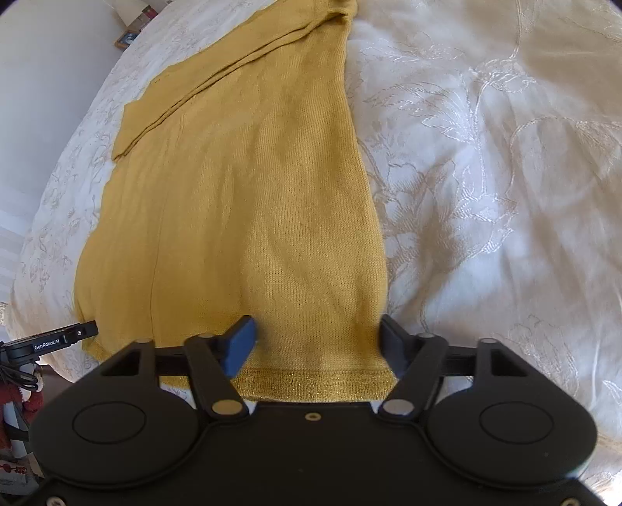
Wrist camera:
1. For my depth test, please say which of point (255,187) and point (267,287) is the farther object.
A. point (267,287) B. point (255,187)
B
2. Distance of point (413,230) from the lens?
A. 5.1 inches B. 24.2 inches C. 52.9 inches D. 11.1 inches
A
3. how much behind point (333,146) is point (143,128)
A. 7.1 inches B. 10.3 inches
A
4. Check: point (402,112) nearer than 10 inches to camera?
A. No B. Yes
B
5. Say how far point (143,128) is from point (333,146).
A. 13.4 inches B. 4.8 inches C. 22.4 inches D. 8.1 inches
A
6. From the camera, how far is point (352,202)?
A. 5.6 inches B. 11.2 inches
A
